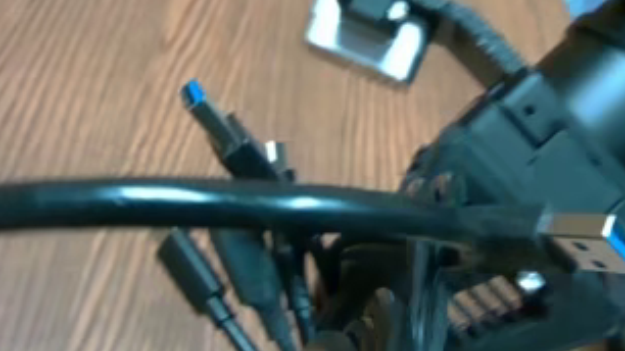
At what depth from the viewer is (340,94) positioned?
1.966 feet

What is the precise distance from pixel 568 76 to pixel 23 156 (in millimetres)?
418

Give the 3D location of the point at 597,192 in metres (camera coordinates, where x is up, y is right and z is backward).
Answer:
(-0.005, 0.077, -0.171)

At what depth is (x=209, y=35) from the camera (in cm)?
62.4

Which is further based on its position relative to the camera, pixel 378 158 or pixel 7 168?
pixel 378 158

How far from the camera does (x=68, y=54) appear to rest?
0.581 metres

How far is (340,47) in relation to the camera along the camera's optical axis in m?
0.221

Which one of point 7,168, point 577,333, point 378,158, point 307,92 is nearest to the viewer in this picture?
point 577,333

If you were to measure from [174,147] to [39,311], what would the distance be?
157 mm

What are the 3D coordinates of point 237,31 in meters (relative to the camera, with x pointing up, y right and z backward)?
(0.133, -0.066, -0.633)

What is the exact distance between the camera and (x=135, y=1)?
25.12 inches

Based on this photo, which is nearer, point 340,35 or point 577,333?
point 577,333

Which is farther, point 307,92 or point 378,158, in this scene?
point 307,92

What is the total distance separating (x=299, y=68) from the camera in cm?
61.5

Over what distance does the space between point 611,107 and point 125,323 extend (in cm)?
33.7

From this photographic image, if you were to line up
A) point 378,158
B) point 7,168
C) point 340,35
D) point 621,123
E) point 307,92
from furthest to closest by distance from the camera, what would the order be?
point 307,92 → point 378,158 → point 7,168 → point 340,35 → point 621,123

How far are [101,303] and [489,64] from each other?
0.320 m

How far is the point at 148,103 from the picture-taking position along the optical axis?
55.8 centimetres

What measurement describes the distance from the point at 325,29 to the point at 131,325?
281mm

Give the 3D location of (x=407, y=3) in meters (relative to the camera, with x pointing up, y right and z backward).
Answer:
(0.055, 0.031, -0.211)

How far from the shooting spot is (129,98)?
0.559 meters

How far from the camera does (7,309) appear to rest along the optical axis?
0.430 metres

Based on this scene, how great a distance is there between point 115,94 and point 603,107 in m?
0.441
